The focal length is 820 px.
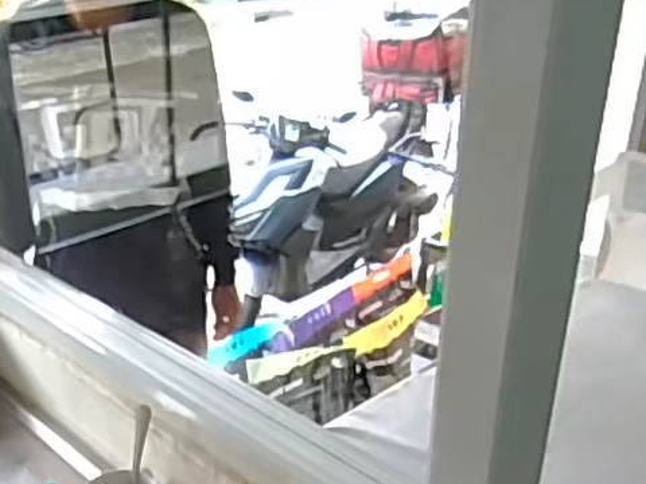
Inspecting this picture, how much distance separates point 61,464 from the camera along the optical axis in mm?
954

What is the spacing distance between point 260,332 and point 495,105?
1.627 meters

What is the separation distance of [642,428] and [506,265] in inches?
22.72

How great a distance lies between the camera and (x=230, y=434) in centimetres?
77.3

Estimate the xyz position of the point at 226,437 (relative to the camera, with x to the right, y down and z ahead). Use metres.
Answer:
(-0.093, 0.189, 0.777)

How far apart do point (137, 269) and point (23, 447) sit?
0.416 metres

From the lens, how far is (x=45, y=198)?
1459 millimetres

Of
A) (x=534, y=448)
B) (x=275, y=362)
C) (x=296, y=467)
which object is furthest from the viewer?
(x=275, y=362)

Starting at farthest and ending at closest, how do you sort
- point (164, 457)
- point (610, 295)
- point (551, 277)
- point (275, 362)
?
point (275, 362), point (610, 295), point (164, 457), point (551, 277)

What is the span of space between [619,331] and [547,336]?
0.674m

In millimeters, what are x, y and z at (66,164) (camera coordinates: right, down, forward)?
(-454, -139, 1416)

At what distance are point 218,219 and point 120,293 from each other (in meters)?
0.285

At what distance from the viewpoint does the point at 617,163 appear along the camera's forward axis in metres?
1.283

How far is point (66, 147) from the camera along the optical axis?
1.404 m

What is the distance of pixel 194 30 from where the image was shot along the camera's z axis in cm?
152.1

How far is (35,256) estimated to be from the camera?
1.520 meters

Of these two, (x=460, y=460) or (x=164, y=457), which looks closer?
(x=460, y=460)

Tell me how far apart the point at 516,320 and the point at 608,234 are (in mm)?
854

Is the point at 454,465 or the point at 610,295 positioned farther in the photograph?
the point at 610,295

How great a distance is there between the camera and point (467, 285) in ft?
1.770

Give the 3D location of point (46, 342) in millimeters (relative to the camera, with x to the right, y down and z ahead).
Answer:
(-343, 123, 970)

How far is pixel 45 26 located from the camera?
1.395 meters

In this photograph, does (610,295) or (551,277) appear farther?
(610,295)
